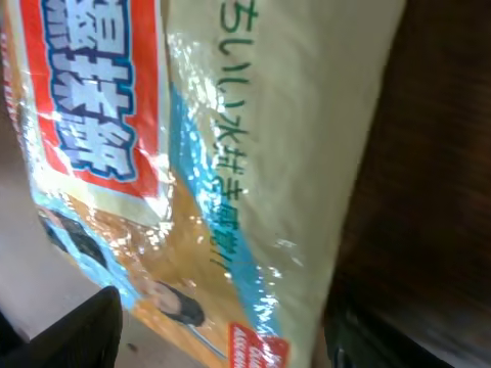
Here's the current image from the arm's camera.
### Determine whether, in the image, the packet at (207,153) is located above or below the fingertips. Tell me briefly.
In the image, the packet at (207,153) is above the fingertips.

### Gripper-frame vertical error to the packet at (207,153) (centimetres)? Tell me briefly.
4.8 cm up in the wrist view.

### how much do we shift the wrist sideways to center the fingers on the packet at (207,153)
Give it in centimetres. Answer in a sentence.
My estimate is 0.3 cm left.

